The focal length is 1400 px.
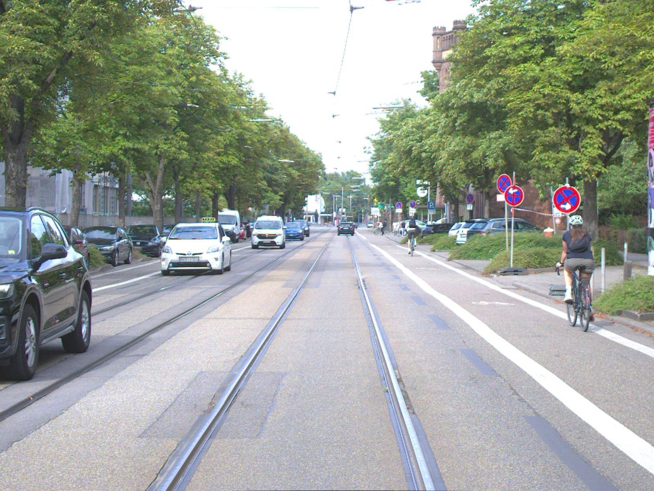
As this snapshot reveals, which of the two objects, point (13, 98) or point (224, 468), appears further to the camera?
point (13, 98)

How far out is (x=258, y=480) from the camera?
814 cm

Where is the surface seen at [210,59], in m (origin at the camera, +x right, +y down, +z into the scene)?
(-5.88, -9.27, 70.58)

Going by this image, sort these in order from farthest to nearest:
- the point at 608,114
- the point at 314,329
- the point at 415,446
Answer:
the point at 608,114, the point at 314,329, the point at 415,446

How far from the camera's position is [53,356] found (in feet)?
44.8

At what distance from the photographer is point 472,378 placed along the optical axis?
13.7m

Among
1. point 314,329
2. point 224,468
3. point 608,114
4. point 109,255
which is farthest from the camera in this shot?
point 109,255

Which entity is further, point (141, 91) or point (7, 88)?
point (141, 91)

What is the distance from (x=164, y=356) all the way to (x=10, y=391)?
3329 millimetres

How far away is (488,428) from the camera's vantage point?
10360mm

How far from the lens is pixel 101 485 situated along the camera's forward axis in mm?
8031

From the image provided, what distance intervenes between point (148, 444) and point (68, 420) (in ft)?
4.37

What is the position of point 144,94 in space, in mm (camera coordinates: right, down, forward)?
(-6231, -5129, 47887)

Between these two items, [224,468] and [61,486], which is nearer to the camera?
[61,486]

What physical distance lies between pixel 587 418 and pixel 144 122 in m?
47.3

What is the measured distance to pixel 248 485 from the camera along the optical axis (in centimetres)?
804

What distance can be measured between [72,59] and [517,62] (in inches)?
569

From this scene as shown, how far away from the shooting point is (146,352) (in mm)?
16024

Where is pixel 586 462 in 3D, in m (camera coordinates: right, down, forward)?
(1.67, 1.38, 9.00)

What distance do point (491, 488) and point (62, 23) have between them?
1149 inches

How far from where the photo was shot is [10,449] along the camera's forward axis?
30.2 ft

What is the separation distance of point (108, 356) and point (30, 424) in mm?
5221

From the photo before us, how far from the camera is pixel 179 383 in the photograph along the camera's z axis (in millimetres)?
12937
